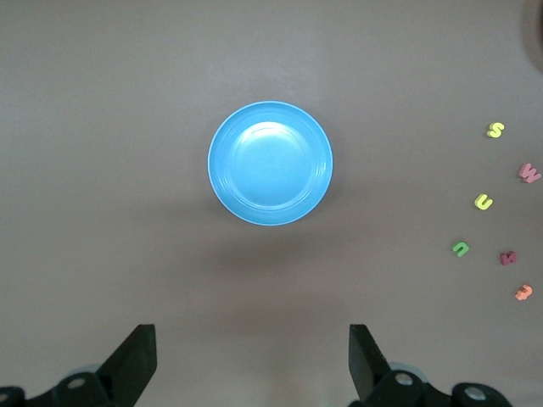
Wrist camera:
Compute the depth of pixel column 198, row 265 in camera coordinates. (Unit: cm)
approximately 57.9 cm
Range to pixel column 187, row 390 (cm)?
approximately 63.4 cm
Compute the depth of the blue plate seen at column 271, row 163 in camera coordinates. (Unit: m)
approximately 0.538 m
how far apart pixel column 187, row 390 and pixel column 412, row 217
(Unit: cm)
approximately 53.6 cm
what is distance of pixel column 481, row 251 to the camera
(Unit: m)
approximately 0.599 m
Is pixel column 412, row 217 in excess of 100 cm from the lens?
no
